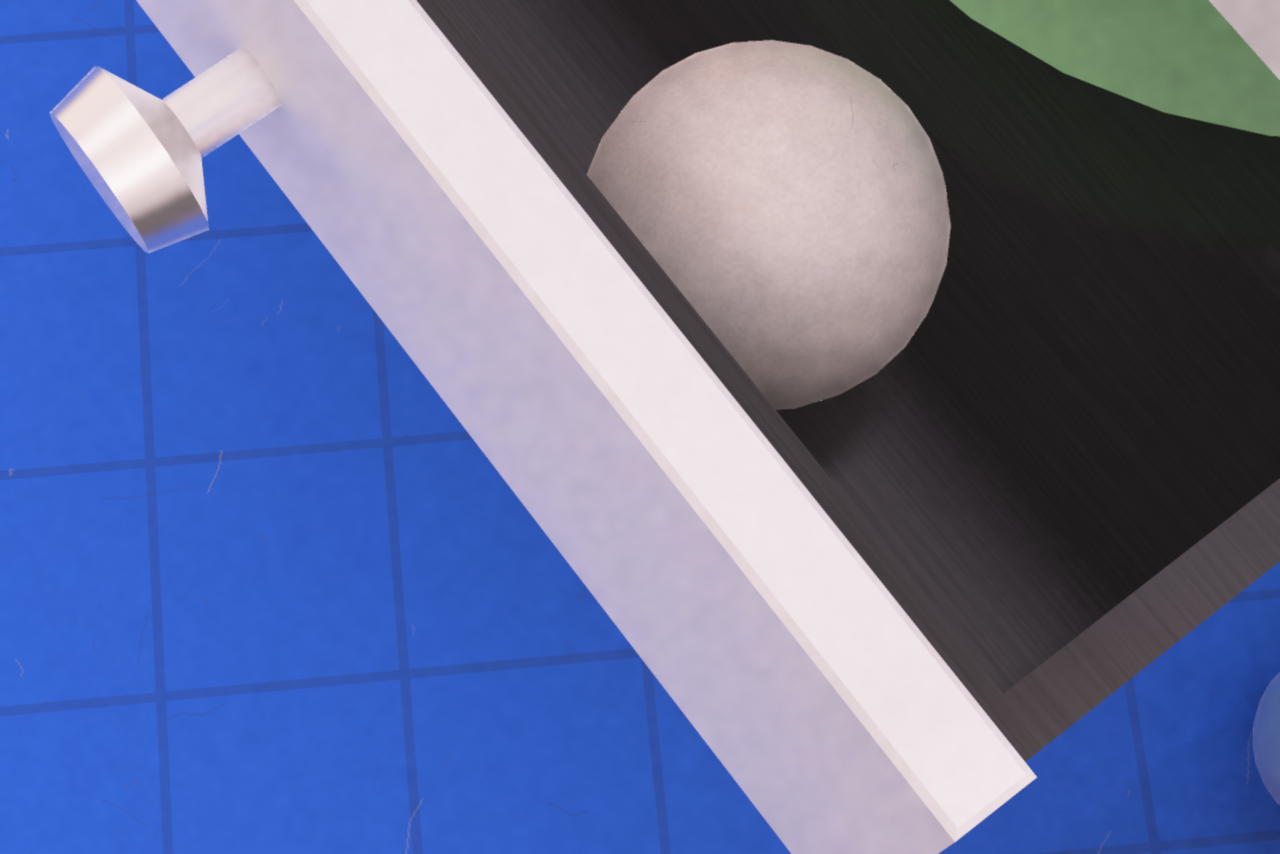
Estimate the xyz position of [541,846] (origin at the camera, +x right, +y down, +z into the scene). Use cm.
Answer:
(-2.1, 8.8, 50.3)

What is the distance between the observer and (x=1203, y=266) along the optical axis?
0.402 m

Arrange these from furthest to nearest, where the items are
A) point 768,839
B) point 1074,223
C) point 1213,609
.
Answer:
point 768,839 > point 1074,223 > point 1213,609

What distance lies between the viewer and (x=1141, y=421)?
0.394m

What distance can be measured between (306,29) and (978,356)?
0.469ft

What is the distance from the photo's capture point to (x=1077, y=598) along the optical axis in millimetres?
385

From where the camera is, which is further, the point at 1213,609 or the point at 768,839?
the point at 768,839

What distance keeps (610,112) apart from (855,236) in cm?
7.5

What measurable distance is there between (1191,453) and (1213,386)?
12 mm

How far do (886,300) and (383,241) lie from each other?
0.074 meters

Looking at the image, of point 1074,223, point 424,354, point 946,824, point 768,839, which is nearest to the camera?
point 946,824

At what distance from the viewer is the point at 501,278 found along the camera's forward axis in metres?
0.290

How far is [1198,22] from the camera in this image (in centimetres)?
40.1

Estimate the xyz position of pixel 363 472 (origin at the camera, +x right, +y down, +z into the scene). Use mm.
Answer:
(-60, 10, 524)

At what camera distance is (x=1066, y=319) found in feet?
1.308

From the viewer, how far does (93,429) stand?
52.4 centimetres

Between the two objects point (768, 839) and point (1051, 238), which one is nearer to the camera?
point (1051, 238)

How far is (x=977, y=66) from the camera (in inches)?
16.17

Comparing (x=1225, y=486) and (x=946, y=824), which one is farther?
(x=1225, y=486)

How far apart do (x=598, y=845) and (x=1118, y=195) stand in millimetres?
183

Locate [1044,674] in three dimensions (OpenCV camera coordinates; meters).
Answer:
(0.049, 0.030, 0.294)

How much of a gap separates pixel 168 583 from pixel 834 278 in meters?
0.220

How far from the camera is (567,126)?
1.328 ft
